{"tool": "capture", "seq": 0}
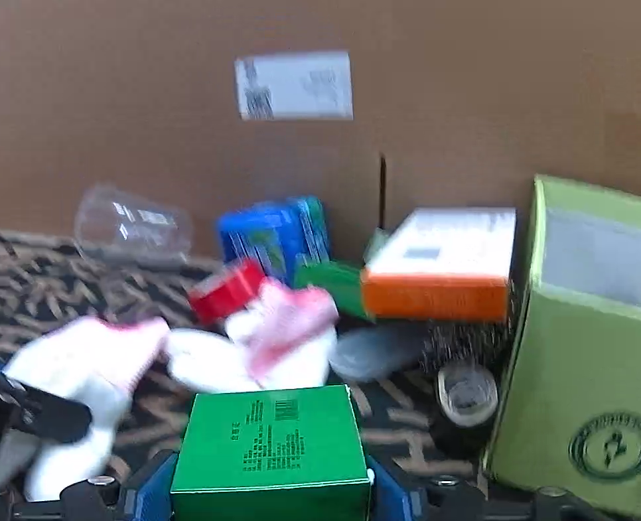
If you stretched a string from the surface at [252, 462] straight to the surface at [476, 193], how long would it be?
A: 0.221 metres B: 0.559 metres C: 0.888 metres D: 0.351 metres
A
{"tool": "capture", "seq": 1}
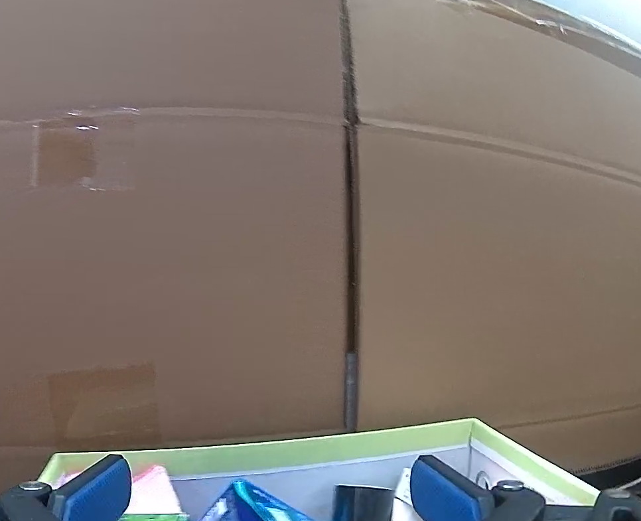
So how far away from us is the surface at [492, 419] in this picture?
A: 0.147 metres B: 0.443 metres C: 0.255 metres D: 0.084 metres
B
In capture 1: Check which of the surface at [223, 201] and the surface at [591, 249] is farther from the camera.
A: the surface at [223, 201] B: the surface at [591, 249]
B
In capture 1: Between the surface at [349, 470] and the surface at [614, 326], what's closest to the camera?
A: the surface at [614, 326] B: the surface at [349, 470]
B
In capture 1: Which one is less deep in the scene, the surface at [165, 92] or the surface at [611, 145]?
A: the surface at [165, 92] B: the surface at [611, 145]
A
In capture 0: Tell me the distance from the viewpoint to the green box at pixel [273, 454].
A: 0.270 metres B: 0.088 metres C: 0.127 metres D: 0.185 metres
C
